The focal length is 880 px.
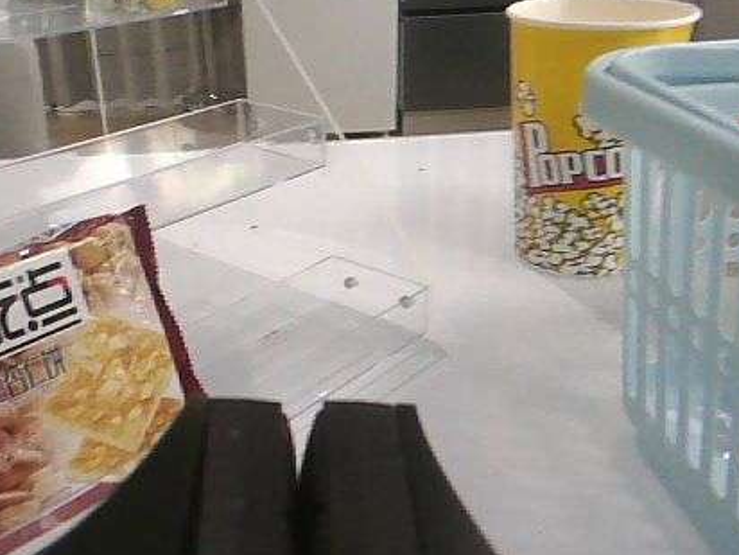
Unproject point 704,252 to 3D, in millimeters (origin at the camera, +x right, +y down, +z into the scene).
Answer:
(128, -10, 352)

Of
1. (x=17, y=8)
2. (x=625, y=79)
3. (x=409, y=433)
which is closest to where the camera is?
(x=409, y=433)

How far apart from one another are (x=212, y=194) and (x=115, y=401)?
14.5cm

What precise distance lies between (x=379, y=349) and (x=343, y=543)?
45.3 cm

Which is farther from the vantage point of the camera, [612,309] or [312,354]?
[612,309]

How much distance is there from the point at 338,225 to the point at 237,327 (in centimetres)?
18.5

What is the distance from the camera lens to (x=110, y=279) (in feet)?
1.23

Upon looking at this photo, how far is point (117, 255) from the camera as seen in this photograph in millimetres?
379

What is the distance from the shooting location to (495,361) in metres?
0.52

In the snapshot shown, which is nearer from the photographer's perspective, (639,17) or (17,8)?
(17,8)

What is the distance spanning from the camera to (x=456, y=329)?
560 mm

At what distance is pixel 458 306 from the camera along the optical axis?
1.935 feet

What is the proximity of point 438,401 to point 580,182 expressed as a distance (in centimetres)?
19.9

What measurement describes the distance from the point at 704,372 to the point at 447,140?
0.59m

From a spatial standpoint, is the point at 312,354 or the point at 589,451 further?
the point at 312,354

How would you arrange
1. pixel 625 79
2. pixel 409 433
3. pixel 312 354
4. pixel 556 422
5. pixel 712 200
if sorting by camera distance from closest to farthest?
pixel 409 433 → pixel 712 200 → pixel 625 79 → pixel 556 422 → pixel 312 354

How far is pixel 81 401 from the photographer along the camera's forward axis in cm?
36.1

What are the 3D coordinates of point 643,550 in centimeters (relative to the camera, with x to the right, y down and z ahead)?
(11.5, 11.5, 38.6)

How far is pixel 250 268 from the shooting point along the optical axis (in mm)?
641

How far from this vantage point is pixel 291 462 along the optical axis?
3.95 inches

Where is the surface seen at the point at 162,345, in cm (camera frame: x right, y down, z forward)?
(-9.4, 3.1, 39.5)

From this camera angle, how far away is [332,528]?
0.09 metres
